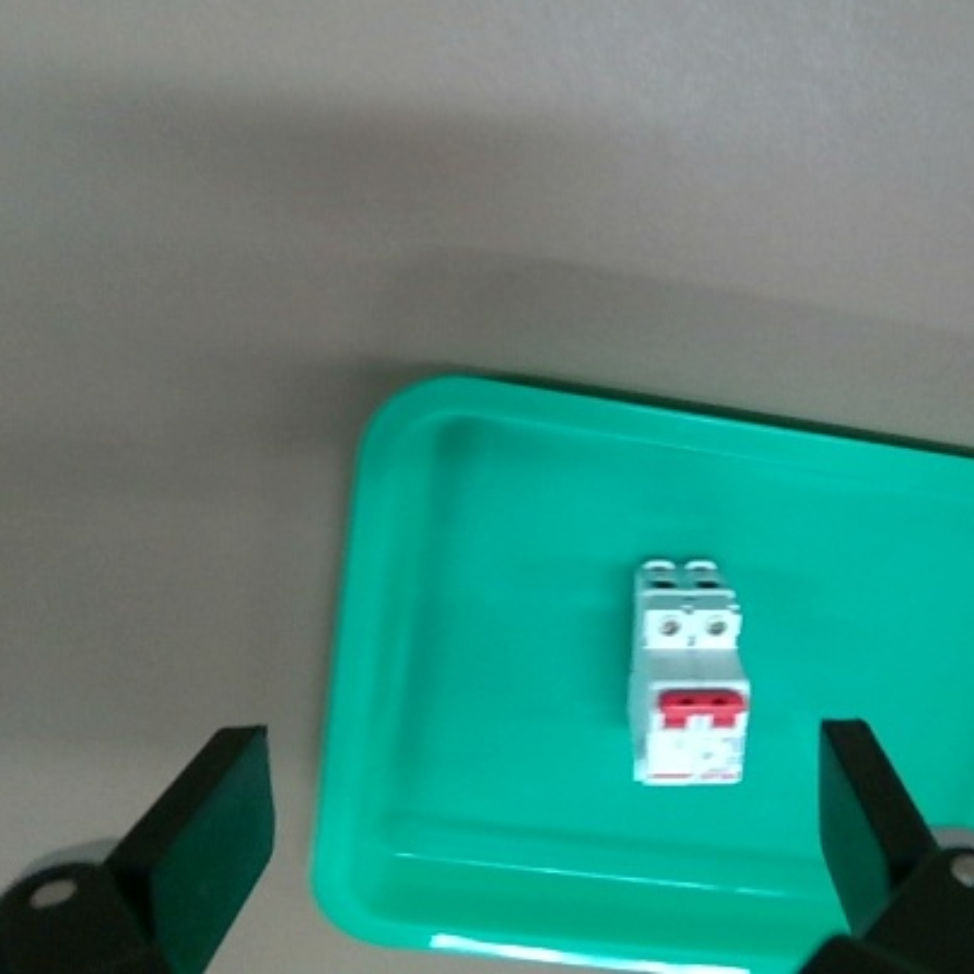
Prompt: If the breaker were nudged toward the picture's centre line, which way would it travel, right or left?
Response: Left

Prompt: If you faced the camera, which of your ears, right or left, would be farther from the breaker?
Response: Right

